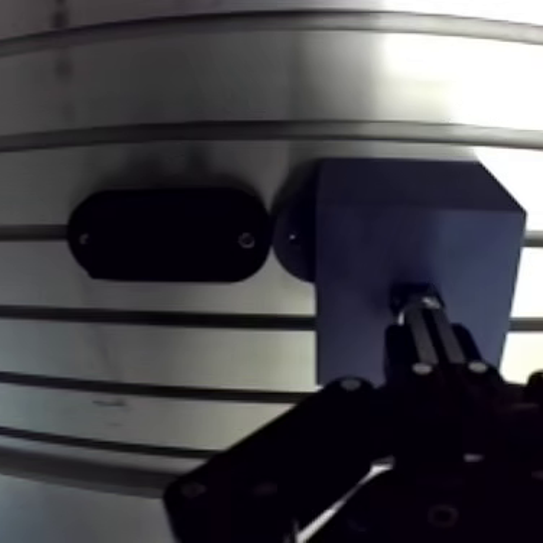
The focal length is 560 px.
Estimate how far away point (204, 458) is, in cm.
33.5
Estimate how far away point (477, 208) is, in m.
0.189
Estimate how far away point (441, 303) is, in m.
0.188
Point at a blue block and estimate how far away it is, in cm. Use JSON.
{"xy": [419, 217], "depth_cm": 18.9}
